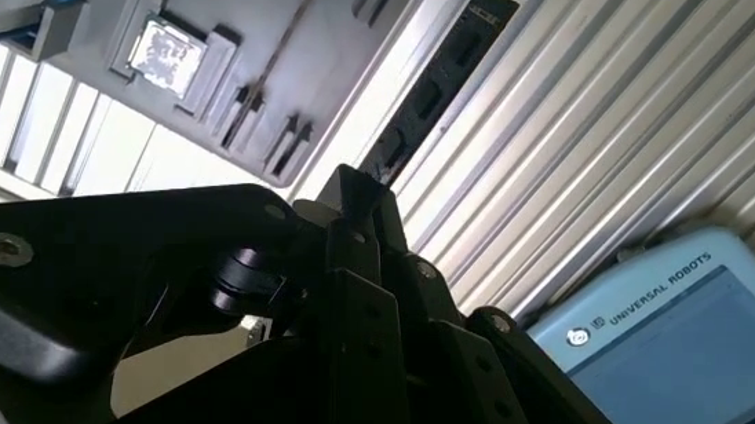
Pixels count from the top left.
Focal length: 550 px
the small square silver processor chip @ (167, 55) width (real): 3.6 cm
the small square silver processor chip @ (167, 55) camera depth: 31.6 cm
